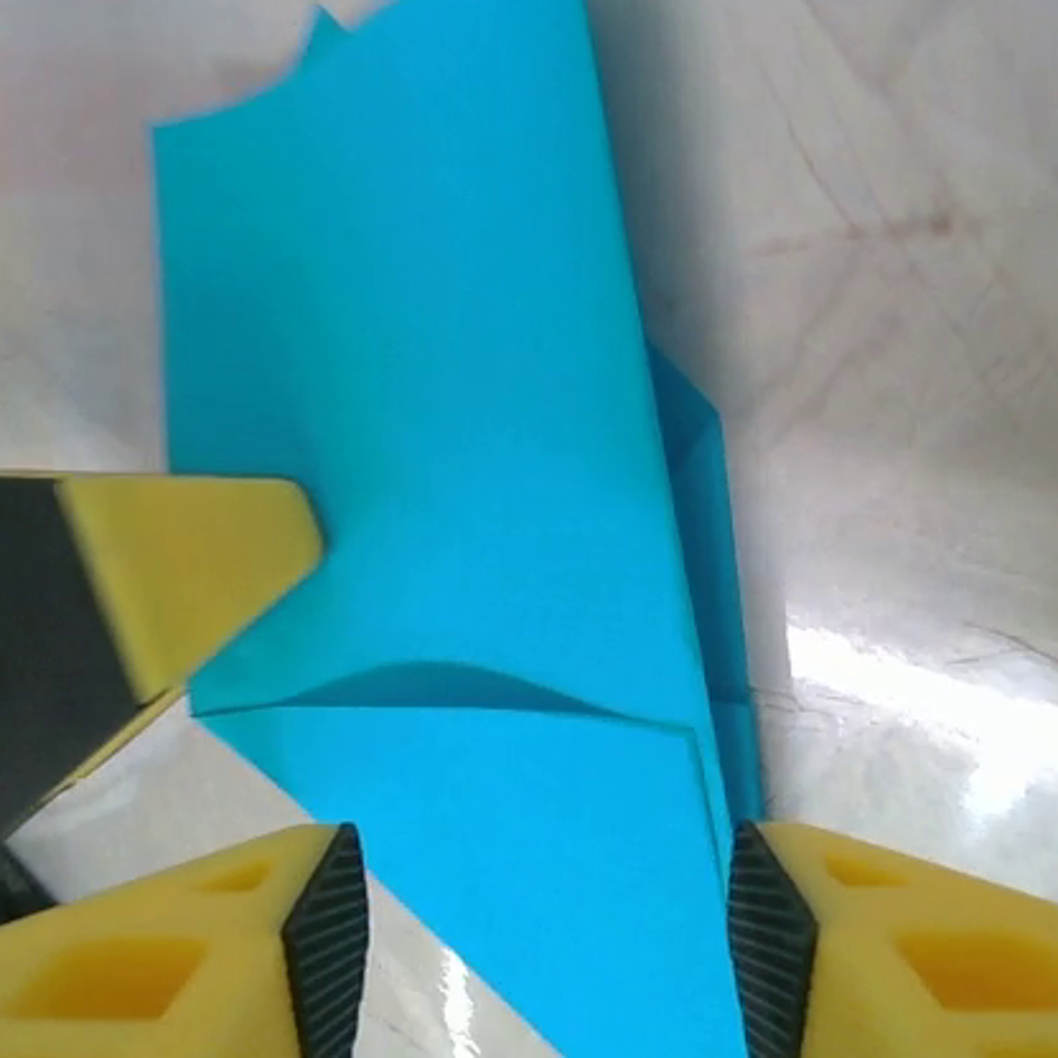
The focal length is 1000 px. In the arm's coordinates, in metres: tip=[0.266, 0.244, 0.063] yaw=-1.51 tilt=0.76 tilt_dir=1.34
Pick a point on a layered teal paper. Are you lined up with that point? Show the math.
Layered teal paper: pixel (403, 334)
Where the gripper would land, going straight down: (813, 685)
Gap right in the picture ≈ -0.067 m
Gap up in the picture ≈ 0.042 m
Picture right, in the arm's axes = (cos(yaw), sin(yaw)) = (cos(-1.51), sin(-1.51)) = (0.061, -0.998)
Picture up, in the arm's axes = (-sin(yaw), cos(yaw)) = (0.998, 0.061)
Move = gap right × picture right + gap up × picture up = -0.067 × (0.061, -0.998) + 0.042 × (0.998, 0.061) = (0.038, 0.069) m
Goal = tip + move = (0.266, 0.244) + (0.038, 0.069) = (0.304, 0.313) m
Length of the move = √(0.038² + 0.069²) = 0.079 m
Lined up (within 0.02 m)? 0.079 ≥ 0.02, so no
